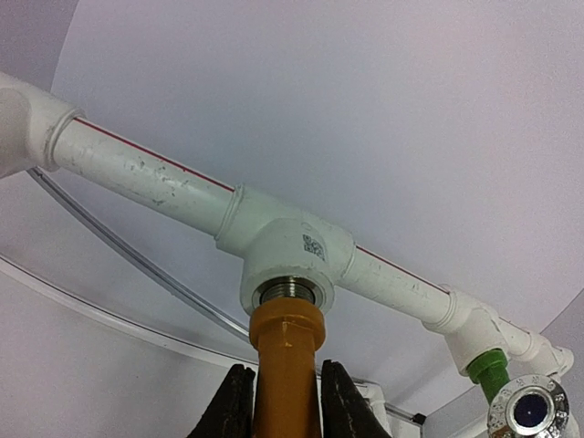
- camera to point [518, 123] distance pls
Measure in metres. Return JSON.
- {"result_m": 0.366}
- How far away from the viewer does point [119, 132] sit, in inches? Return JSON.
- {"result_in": 20.8}
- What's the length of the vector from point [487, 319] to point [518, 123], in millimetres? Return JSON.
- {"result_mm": 344}
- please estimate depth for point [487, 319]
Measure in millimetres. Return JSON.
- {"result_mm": 188}
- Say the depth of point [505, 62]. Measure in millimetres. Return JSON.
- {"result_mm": 339}
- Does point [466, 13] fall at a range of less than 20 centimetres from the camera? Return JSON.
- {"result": false}
